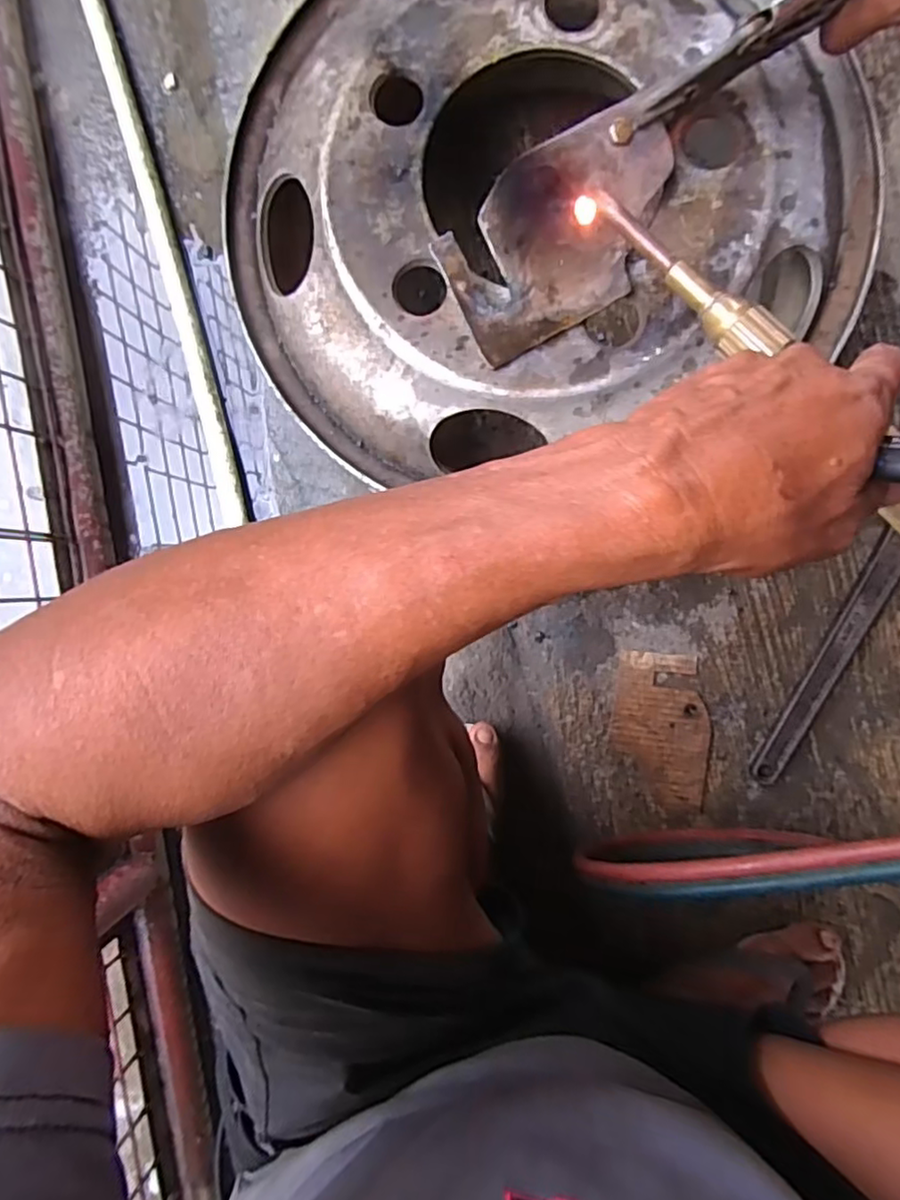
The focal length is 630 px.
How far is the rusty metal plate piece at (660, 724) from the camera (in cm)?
59.9
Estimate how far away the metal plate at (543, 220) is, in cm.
37.1
